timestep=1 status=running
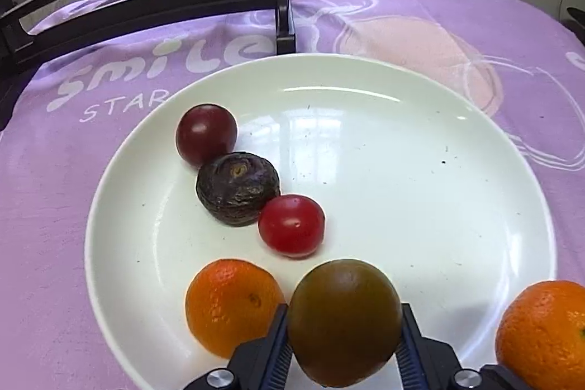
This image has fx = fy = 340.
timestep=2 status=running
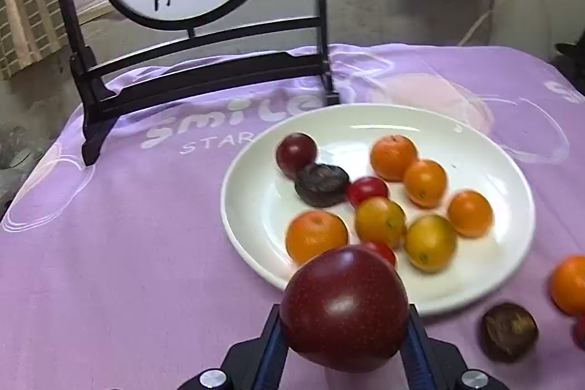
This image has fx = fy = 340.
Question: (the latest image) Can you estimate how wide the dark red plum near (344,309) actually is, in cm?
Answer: 4.0cm

